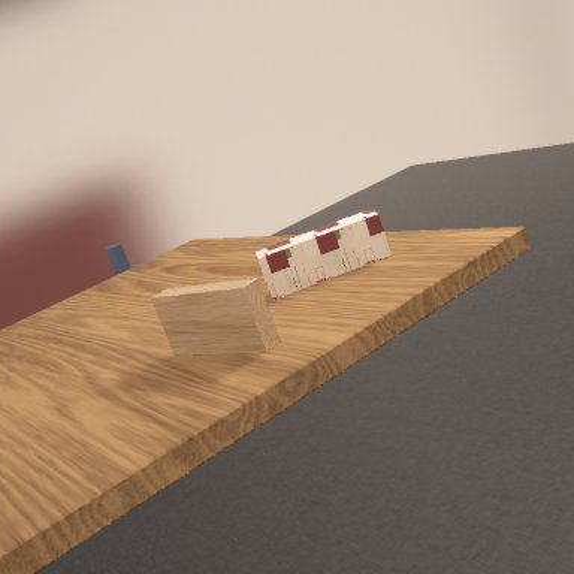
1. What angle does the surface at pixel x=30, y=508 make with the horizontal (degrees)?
About 0 deg.
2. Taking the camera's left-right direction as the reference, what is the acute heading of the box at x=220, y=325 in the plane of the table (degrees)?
About 38 deg.
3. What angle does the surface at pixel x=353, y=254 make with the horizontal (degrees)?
About 90 deg.
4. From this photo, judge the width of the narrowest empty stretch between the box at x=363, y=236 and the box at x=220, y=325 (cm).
About 12.0 centimetres.
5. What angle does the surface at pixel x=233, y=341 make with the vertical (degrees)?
About 0 deg.
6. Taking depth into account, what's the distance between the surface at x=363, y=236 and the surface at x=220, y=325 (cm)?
About 24.7 centimetres.
